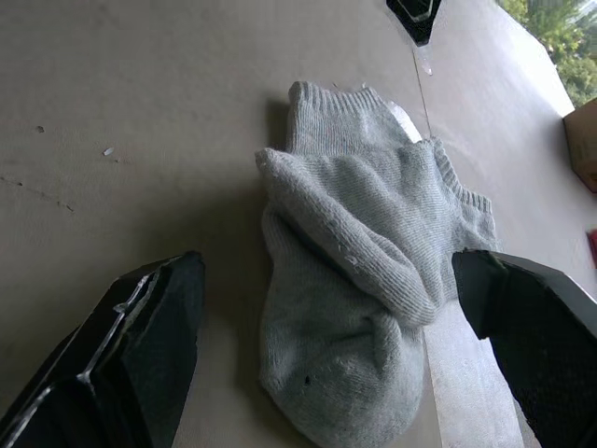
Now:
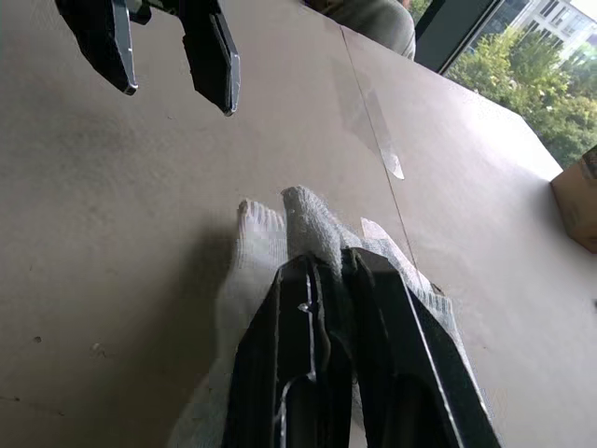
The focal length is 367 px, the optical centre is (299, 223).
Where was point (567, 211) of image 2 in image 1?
[576, 146]
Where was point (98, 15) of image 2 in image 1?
out of view
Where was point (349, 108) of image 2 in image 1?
out of view
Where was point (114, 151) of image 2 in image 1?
out of view
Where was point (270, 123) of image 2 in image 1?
out of view
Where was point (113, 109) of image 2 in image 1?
out of view
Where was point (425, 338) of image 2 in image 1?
on the gripper
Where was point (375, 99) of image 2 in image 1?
out of view
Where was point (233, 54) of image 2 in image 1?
out of view
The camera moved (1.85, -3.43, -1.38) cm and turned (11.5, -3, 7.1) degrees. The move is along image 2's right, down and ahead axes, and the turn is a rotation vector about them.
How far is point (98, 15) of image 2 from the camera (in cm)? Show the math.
Same point in image 1: out of view, so can't triangulate
Depth ~ 14.4 cm
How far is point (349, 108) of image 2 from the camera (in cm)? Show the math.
Same point in image 1: out of view, so can't triangulate
Depth ~ 35.6 cm
